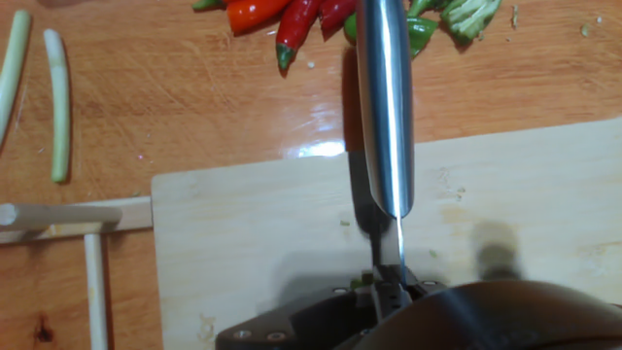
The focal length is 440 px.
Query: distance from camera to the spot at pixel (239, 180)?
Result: about 26.6 centimeters
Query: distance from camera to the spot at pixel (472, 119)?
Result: about 28.6 centimeters
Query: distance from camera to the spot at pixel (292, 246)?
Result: about 26.1 centimeters
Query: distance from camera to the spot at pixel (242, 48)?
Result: about 29.1 centimeters
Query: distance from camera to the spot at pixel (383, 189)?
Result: about 17.7 centimeters
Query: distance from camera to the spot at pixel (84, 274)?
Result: about 27.7 centimeters
